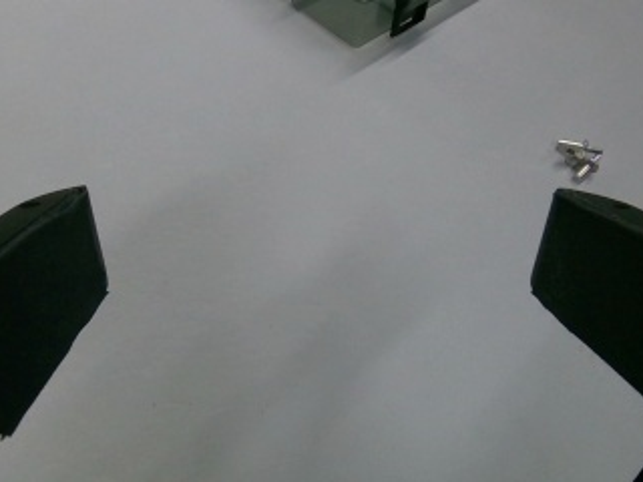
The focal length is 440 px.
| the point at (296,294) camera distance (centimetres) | 18.1 |
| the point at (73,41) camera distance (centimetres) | 25.1 |
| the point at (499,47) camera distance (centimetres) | 27.3 |
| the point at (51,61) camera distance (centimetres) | 24.1 |
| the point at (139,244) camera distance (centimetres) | 18.6 |
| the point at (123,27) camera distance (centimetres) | 26.1 |
